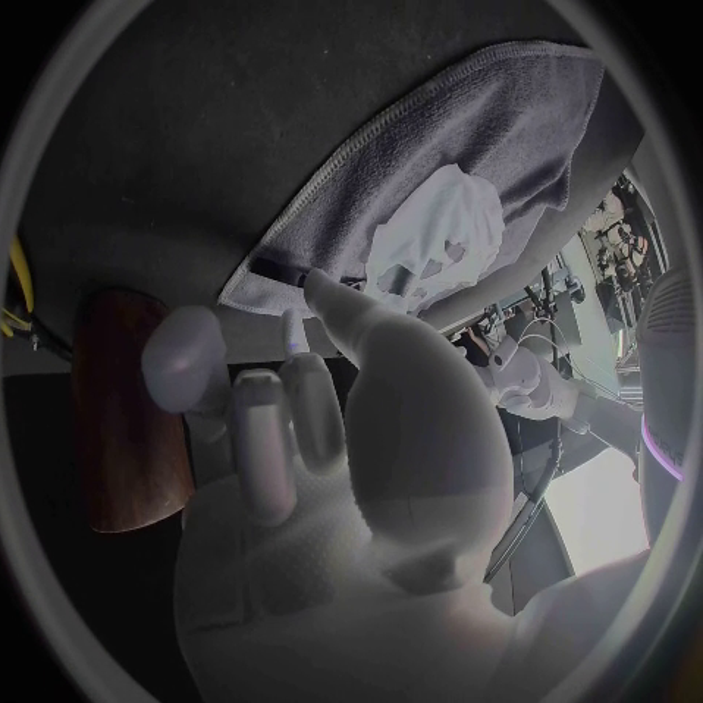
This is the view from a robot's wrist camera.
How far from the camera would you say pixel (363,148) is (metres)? 0.070 m
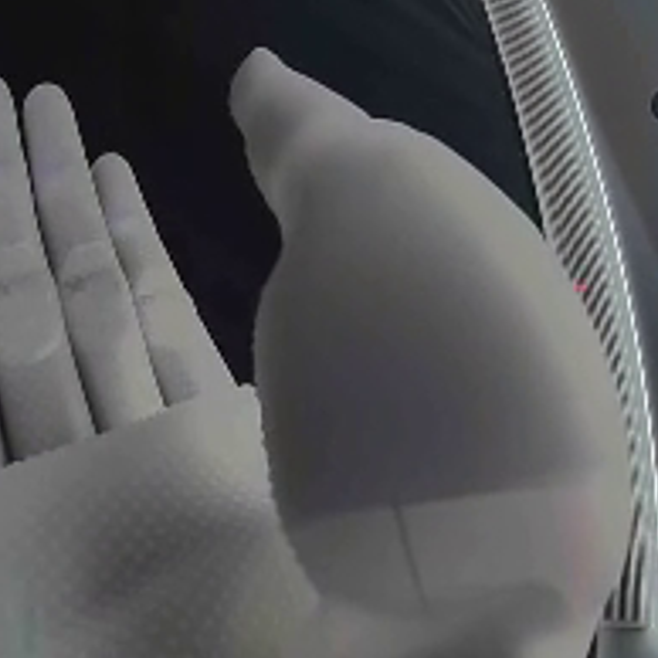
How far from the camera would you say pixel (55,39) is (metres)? 0.548 m
